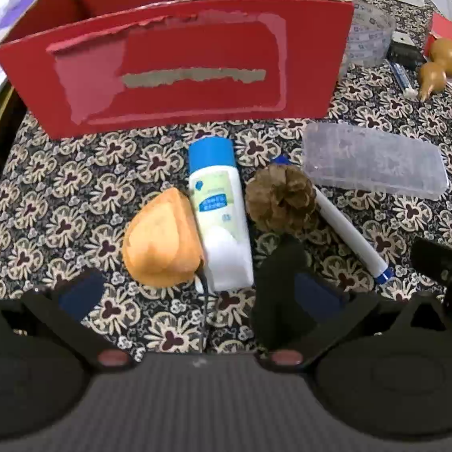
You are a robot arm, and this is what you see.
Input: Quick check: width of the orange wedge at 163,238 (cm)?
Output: 5.7 cm.
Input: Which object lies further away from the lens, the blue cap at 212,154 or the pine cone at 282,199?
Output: The blue cap.
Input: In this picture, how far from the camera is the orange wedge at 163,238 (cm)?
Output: 19.4 cm.
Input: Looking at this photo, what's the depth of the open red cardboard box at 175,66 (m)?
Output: 0.214 m.
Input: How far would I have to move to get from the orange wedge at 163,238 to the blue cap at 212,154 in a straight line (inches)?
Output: 3.1 in.
